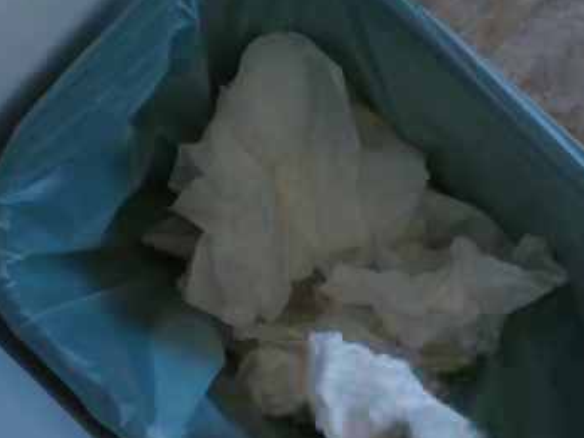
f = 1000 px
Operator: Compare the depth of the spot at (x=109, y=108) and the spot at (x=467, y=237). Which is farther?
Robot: spot at (x=467, y=237)
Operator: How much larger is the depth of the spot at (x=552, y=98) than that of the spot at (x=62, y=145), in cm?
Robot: 39.1
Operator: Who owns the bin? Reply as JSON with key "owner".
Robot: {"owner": "can't tell from the photo"}
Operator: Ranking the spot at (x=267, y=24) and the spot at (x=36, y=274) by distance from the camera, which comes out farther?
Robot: spot at (x=267, y=24)
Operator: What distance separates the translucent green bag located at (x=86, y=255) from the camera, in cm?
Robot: 62.5
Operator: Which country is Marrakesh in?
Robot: Morocco
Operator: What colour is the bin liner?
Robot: The bin liner is a bluish teal.
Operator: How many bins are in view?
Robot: There is one bin in view.
